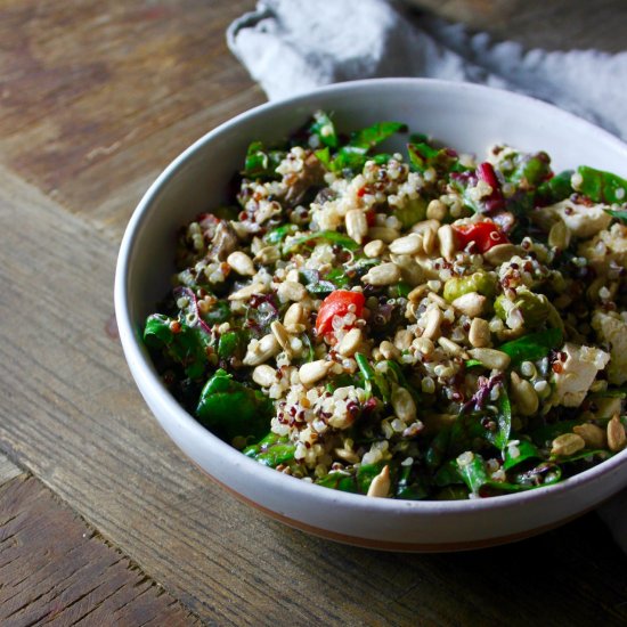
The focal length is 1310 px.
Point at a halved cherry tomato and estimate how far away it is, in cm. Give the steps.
Location: (480, 236)
Endpoints: (455, 235), (506, 237)
Size in the image = sqrt((506 - 455)**2 + (237 - 235)**2) = 51 px
Actual size ~ 2.1 cm
Depth = focal length * actual size / size in the image = 1310 * 2.1 / 51 = 53.9 cm
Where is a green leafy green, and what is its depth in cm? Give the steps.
Location: (234, 408)
Endpoints: (201, 392), (268, 424)
Size in the image = sqrt((268 - 201)**2 + (424 - 392)**2) = 74 px
Actual size ~ 2.8 cm
Depth = focal length * actual size / size in the image = 1310 * 2.8 / 74 = 49.6 cm
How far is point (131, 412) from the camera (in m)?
0.561
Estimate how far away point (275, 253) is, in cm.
54.2
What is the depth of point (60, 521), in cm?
51.5
